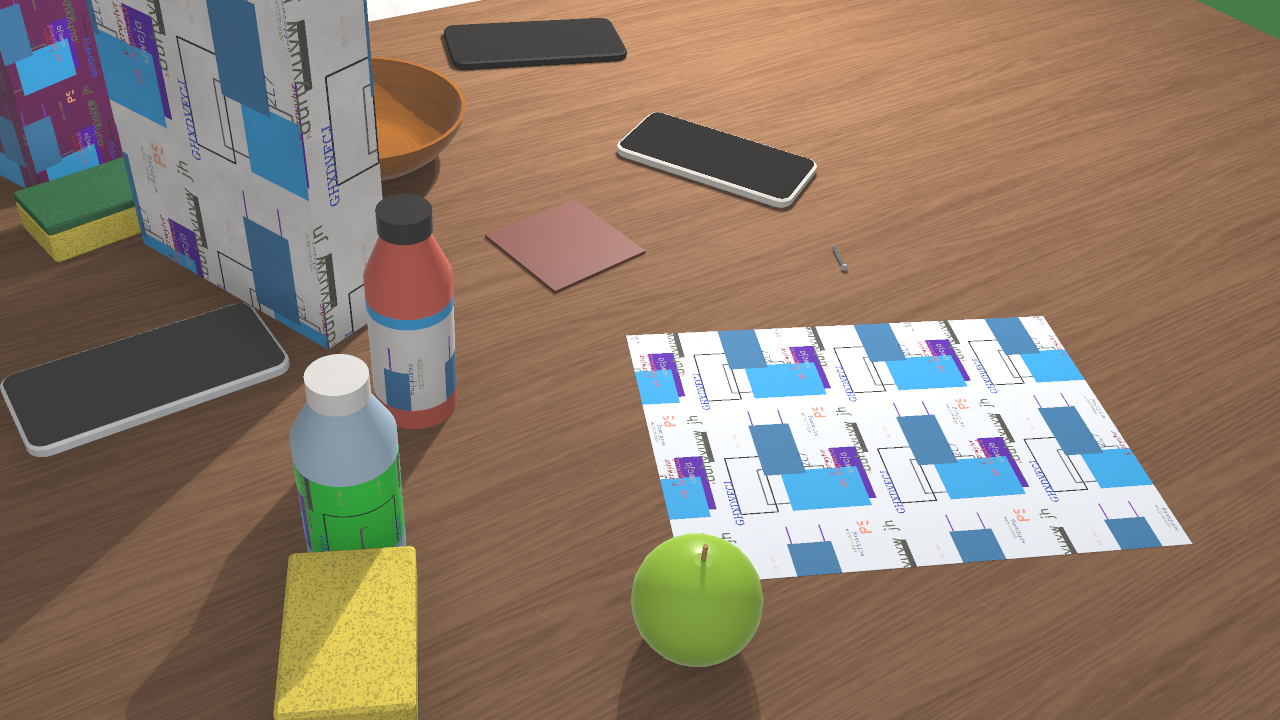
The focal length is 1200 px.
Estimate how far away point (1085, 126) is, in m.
1.064
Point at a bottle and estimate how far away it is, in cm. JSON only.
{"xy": [410, 315], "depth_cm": 66.0}
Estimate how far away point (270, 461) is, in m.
0.687
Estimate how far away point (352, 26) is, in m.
0.661
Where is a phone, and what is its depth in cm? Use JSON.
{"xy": [533, 43], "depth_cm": 109.3}
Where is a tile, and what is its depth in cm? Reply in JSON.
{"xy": [565, 245], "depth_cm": 86.6}
